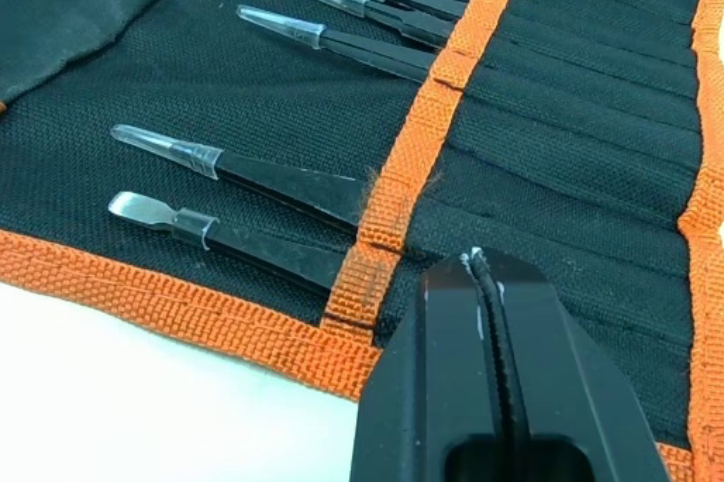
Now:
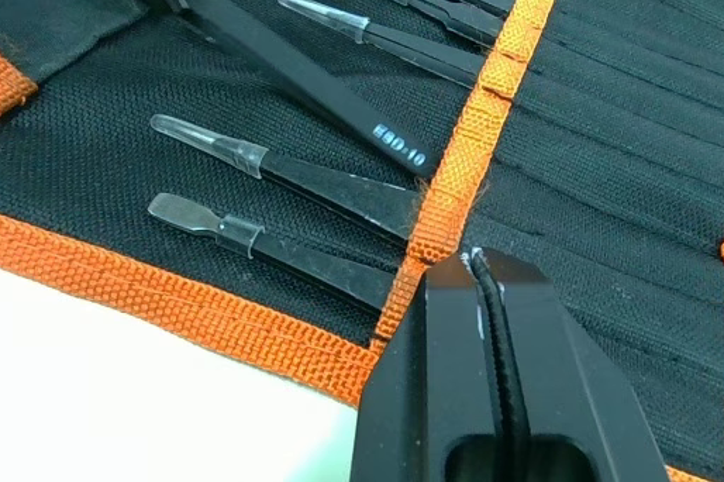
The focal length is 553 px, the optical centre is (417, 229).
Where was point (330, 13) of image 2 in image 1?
[287, 22]
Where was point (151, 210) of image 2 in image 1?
[110, 208]
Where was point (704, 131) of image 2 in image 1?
[657, 112]
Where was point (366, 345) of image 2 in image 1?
[316, 324]
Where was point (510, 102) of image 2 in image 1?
[461, 91]
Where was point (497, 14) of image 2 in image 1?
[450, 20]
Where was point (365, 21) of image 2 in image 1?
[321, 28]
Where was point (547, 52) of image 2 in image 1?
[498, 49]
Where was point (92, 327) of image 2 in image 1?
[49, 320]
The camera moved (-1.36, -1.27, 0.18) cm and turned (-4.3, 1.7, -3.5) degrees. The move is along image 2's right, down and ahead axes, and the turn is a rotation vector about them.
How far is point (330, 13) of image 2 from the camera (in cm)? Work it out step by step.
In image 1: (287, 22)
Lens distortion: small
With the camera's turn undone = (287, 22) rotated by (4.3, -1.7, 3.5) degrees = (280, -37)
Shift in x = 280 − 330 = -50 px
Pixels from centre = 280 − 417 = -137 px
Depth = (focal length × move right − pixels from centre × move ahead) ÷ shift = (553 × (-1.36) − (-137) × 0.18) ÷ (-50) = (-752.08 − (-24.66)) ÷ (-50) = -727.42 ÷ (-50) = 14.5 cm
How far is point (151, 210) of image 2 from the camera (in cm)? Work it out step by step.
In image 1: (110, 208)
Lens distortion: small
With the camera's turn undone = (110, 208) rotated by (4.3, -1.7, 3.5) degrees = (89, 146)
Shift in y = 146 − 210 = -64 px
Pixels from centre = 146 − 229 = -83 px
Depth = (focal length × move down − pixels from centre × move ahead) ÷ shift = (553 × (-1.27) − (-83) × 0.18) ÷ (-64) = (-702.31 − (-14.94)) ÷ (-64) = -687.37 ÷ (-64) = 10.7 cm
